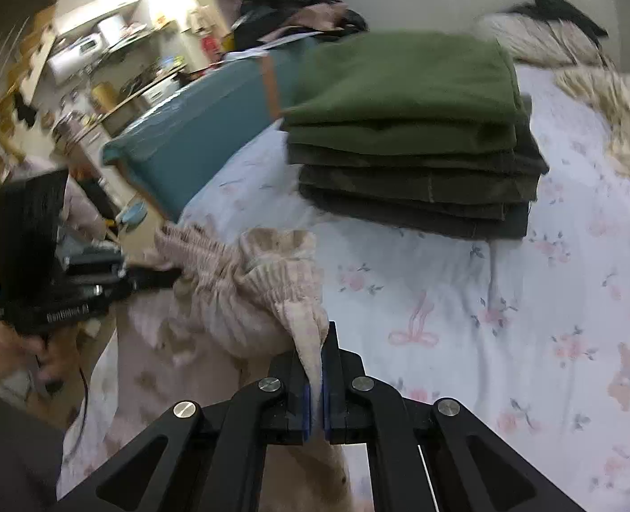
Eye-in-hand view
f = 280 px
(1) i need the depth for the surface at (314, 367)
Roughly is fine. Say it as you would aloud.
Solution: nine centimetres
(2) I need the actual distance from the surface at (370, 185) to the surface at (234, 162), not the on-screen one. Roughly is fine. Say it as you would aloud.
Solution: thirty-four centimetres
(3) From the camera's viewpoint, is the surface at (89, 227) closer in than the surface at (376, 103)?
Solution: no
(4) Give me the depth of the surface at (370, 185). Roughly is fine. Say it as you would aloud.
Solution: twenty-nine centimetres
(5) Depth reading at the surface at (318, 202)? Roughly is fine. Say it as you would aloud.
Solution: thirty-seven centimetres
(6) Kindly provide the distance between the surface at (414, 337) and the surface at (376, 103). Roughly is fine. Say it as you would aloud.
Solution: twenty-two centimetres
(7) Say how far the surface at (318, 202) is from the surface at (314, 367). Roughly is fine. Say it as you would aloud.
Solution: thirty centimetres
